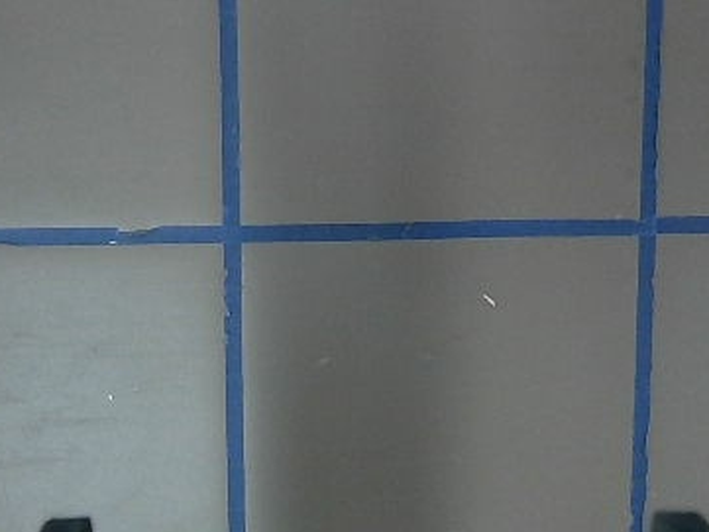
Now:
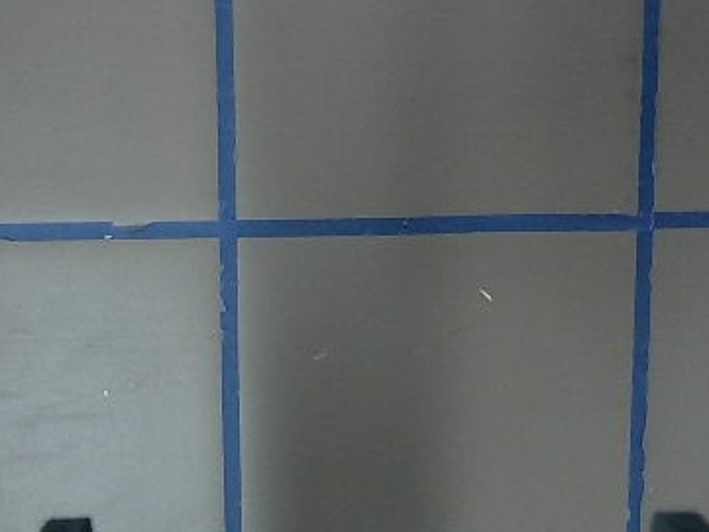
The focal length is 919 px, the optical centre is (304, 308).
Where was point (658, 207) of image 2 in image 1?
[661, 212]
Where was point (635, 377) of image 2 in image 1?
[638, 382]
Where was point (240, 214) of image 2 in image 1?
[244, 220]
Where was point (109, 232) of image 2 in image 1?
[113, 238]
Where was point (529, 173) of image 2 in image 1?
[531, 178]
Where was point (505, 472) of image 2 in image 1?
[508, 476]
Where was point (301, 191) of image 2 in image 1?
[305, 196]
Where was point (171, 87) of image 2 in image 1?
[176, 93]
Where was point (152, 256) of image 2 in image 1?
[156, 261]
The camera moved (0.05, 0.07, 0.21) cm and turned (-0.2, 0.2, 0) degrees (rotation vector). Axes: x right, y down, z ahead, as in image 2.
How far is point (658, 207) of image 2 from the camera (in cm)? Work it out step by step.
Match in image 1: (661, 212)
Lens distortion: small
Without the rotation = (661, 212) rotated by (0.2, -0.2, 0) degrees = (657, 209)
Disparity in y = 209 - 207 = 2 px, too small to triangulate
Depth by eye ≈ 52.9 cm
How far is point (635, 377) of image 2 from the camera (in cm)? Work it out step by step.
Match in image 1: (638, 382)
Lens distortion: small
Without the rotation = (638, 382) rotated by (0.2, -0.2, 0) degrees = (634, 379)
Disparity in y = 379 - 377 = 2 px, too small to triangulate
Depth by eye ≈ 54.0 cm
